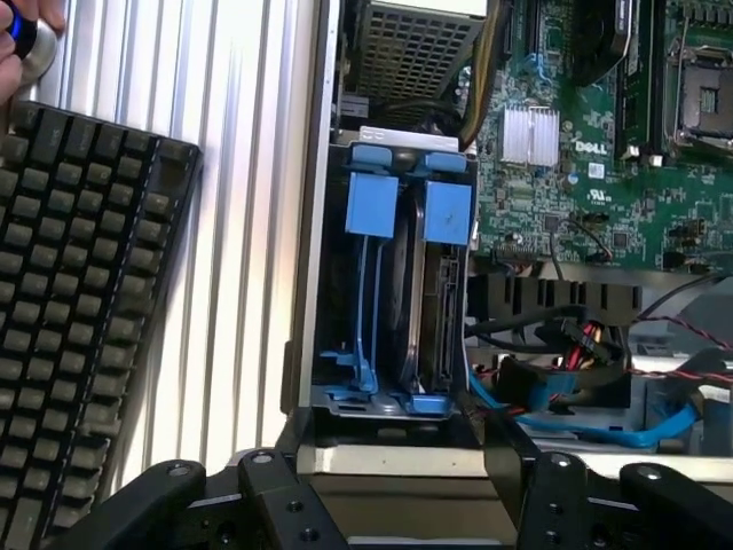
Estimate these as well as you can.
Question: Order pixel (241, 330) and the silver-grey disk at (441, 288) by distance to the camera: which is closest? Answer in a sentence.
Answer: Of pixel (241, 330) and the silver-grey disk at (441, 288), the camera is closer to the silver-grey disk at (441, 288).

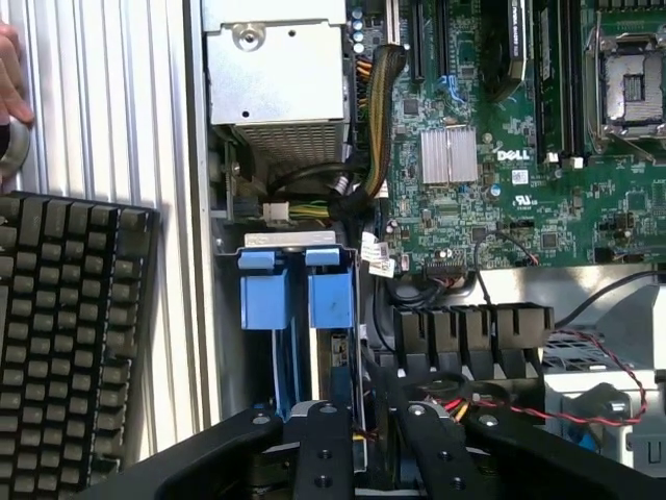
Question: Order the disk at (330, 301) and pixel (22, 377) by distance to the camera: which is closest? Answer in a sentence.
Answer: Of the disk at (330, 301) and pixel (22, 377), the camera is closer to the disk at (330, 301).

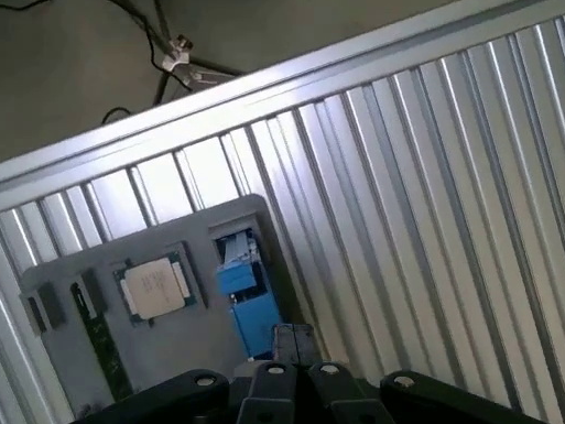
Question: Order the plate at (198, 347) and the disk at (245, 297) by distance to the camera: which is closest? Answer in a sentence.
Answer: Of the plate at (198, 347) and the disk at (245, 297), the camera is closer to the disk.

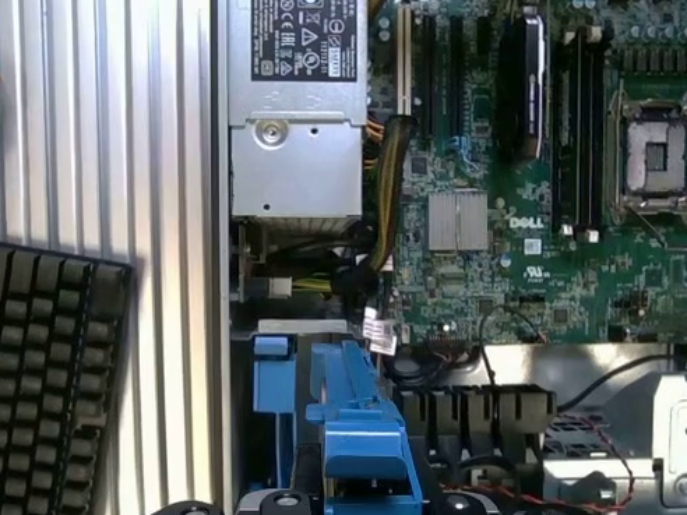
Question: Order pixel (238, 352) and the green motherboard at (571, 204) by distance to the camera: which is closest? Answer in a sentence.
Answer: Of pixel (238, 352) and the green motherboard at (571, 204), the camera is closer to pixel (238, 352).

